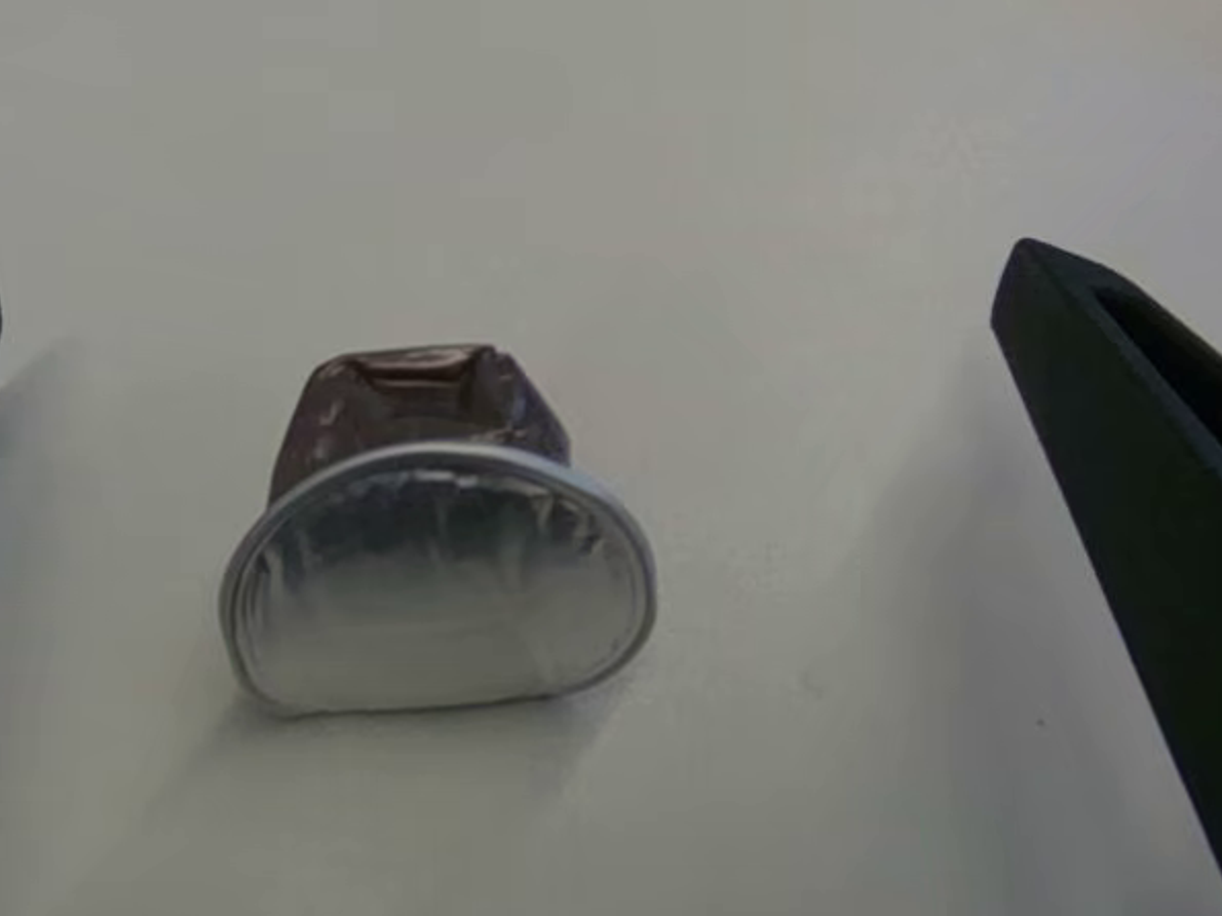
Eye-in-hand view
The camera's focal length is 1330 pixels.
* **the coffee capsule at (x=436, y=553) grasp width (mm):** 31
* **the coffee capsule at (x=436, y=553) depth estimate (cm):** 11
